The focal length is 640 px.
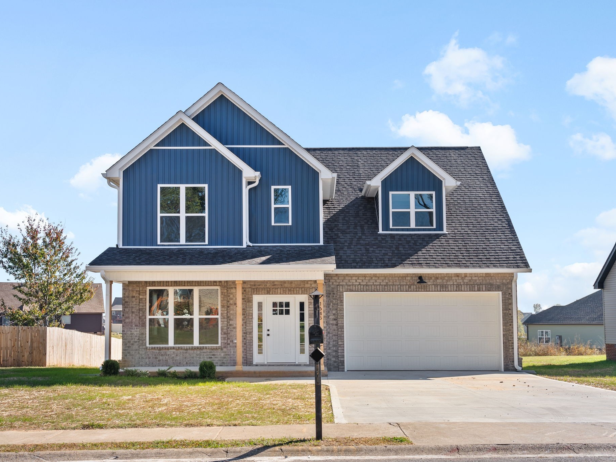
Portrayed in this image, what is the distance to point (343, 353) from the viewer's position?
19.4 m

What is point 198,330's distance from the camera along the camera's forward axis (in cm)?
1889

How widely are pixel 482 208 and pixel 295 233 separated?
22.5 ft

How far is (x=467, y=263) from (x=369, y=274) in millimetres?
3014

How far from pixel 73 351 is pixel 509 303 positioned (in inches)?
699

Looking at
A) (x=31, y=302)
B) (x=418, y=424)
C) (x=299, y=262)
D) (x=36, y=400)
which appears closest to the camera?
(x=418, y=424)

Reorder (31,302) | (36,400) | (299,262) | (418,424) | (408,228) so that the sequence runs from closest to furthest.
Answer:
(418,424), (36,400), (299,262), (408,228), (31,302)

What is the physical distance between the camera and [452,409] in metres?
11.5

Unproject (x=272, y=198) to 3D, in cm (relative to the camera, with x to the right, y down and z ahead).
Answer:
(-110, -101, 1989)

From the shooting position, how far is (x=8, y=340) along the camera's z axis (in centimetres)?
2431

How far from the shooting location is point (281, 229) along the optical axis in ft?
64.8

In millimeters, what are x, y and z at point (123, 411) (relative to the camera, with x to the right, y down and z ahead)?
(-3236, 3177, 11257)

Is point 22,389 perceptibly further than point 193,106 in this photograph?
No

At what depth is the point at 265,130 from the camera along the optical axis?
66.5 ft

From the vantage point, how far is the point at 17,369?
21103 millimetres

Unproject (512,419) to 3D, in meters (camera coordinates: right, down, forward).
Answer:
(3.37, 3.11, 10.46)

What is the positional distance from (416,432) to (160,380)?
8540 mm

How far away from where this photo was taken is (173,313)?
18979 millimetres

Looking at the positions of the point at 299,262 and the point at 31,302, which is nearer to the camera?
the point at 299,262

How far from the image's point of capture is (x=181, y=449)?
28.4 ft

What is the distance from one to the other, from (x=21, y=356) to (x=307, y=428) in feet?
59.6

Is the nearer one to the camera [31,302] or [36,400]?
[36,400]

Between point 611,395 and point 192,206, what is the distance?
12.3 meters
